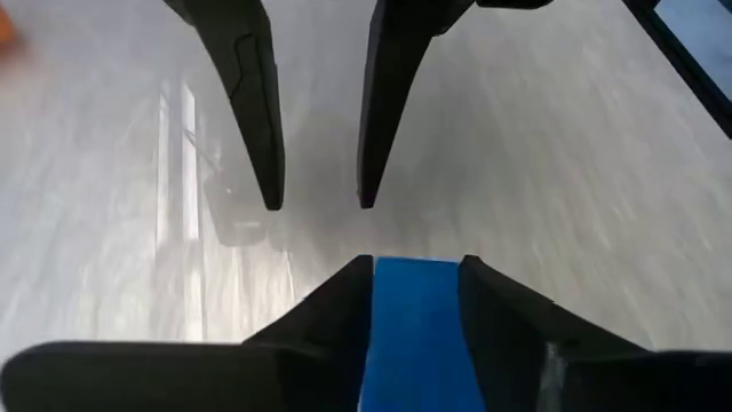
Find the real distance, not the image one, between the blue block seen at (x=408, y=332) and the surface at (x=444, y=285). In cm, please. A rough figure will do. 2
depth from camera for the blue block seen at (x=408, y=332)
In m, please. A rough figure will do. 0.11
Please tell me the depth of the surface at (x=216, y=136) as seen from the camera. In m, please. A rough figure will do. 0.19
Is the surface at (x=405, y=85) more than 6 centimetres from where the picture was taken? Yes
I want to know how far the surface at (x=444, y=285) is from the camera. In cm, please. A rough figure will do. 12
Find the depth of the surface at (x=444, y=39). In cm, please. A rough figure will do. 23
